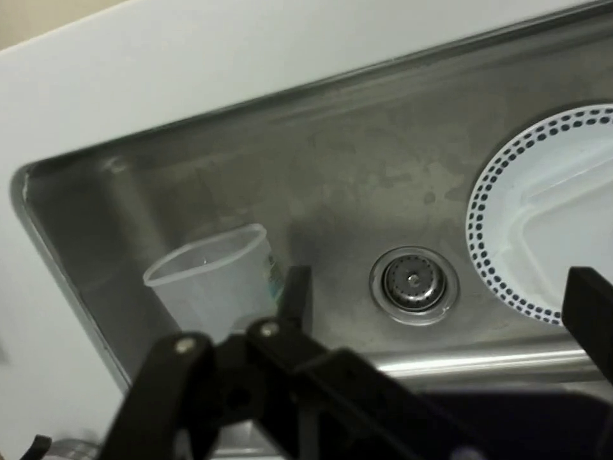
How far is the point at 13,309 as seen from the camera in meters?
0.53

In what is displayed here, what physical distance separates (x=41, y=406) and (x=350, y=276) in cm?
40.1

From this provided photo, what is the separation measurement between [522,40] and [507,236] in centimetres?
20.8

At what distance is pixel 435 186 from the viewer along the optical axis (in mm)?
524

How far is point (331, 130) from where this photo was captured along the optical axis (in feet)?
1.74

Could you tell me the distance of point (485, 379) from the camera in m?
0.58

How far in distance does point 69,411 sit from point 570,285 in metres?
0.59

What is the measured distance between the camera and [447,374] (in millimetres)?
605

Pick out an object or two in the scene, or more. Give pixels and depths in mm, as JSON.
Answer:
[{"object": "dotted-rim plate", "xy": [479, 236], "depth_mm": 529}, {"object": "stainless-steel sink basin", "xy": [358, 166], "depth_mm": 540}, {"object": "translucent tub", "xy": [218, 287], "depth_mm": 537}, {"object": "round metal drain stopper", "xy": [415, 281], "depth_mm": 586}]

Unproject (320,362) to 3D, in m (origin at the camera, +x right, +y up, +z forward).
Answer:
(0.003, -0.027, 0.095)

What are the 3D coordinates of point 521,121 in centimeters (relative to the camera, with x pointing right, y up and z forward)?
(22.3, 11.2, 46.9)

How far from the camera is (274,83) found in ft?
1.24

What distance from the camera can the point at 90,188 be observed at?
1.857 ft

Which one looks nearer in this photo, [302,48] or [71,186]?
[302,48]

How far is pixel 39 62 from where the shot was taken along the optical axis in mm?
425

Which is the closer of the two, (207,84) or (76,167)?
(207,84)

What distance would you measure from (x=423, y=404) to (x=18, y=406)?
0.67 meters

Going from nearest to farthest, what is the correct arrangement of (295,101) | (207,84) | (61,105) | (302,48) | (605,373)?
(605,373) → (302,48) → (207,84) → (61,105) → (295,101)
